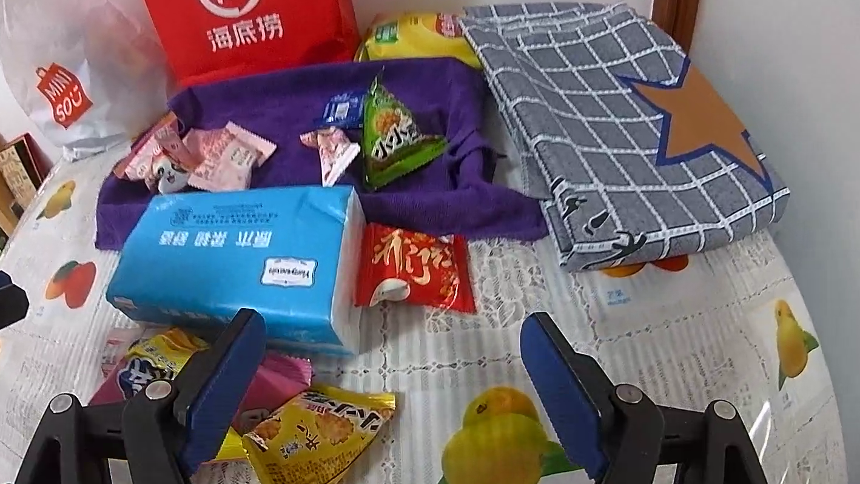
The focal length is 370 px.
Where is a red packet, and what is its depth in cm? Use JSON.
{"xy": [419, 268], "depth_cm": 20.6}
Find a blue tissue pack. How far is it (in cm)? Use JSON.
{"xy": [278, 252], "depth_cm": 18.1}
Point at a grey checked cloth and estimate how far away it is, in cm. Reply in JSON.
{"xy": [561, 66], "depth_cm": 34.1}
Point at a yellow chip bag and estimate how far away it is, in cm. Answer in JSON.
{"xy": [298, 452], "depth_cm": 12.7}
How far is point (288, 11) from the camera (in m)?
0.338
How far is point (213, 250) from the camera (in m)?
0.187
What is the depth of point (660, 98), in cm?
29.6
